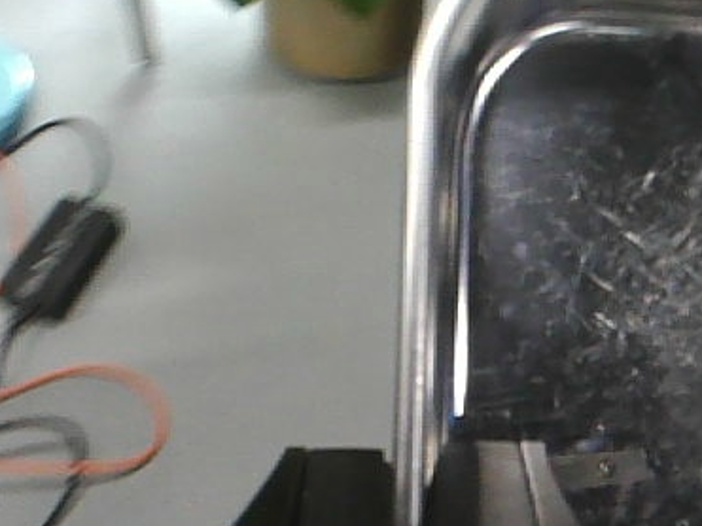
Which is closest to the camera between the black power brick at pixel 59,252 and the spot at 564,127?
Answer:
The spot at 564,127
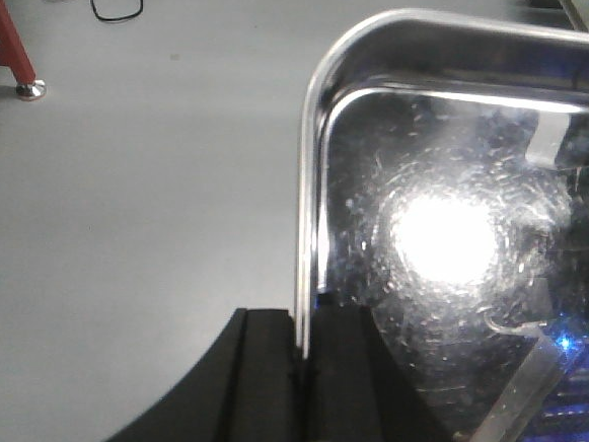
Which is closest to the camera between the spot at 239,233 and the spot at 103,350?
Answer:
The spot at 103,350
